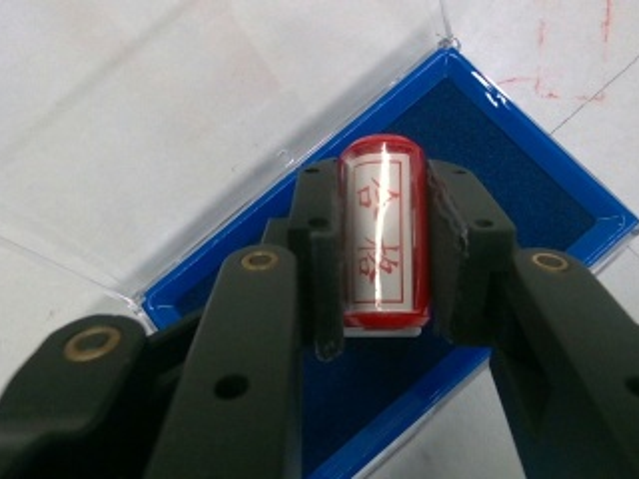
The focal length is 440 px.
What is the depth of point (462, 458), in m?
0.133
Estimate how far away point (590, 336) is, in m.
0.062
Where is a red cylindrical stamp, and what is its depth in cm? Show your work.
Position in the image: (382, 162)
Edges: (382, 134), (386, 328)
Span in the image = √((386 − 382)² + (328 − 134)²) = 194 px
Physical span ≈ 4.7 cm
Depth = focal length × physical span / span in the image = 440 × 4.7 / 194 = 10.7 cm
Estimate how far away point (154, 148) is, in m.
0.166
